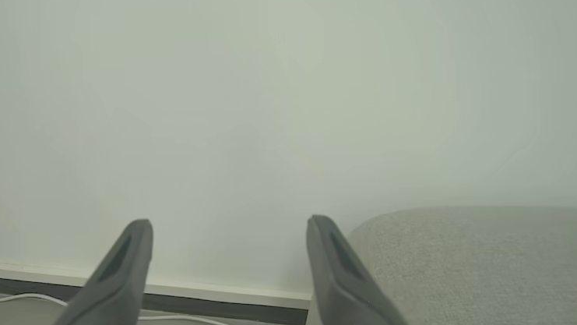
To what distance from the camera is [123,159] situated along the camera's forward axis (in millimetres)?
524

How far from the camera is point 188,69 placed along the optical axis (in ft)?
1.520

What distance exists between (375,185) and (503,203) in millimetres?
165

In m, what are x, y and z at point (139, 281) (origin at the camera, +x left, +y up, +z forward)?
(0.034, -0.028, 0.083)

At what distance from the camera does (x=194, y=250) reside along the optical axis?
0.605 metres

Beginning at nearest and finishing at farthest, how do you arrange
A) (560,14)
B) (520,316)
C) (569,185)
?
(520,316), (560,14), (569,185)

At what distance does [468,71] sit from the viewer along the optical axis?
46.4 centimetres

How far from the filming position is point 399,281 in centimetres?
29.8

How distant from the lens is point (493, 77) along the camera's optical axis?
1.534ft

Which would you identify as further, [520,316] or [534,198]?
[534,198]

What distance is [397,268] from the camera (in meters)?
0.313

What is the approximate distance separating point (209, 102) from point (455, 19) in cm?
28.2

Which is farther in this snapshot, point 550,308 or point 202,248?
point 202,248

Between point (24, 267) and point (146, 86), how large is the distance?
45.7 centimetres

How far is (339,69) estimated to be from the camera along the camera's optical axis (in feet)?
1.523

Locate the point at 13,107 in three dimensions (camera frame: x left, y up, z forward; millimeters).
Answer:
(383, 79, 486)

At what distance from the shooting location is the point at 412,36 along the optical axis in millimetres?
447

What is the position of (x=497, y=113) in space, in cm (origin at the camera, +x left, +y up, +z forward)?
(-23.7, 5.5, 48.7)

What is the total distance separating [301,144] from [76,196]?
1.177 feet

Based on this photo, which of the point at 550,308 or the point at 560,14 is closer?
the point at 550,308

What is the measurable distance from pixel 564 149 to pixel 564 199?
0.251ft

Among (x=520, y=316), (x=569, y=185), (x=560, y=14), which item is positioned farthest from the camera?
(x=569, y=185)

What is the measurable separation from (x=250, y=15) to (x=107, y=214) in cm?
37.3
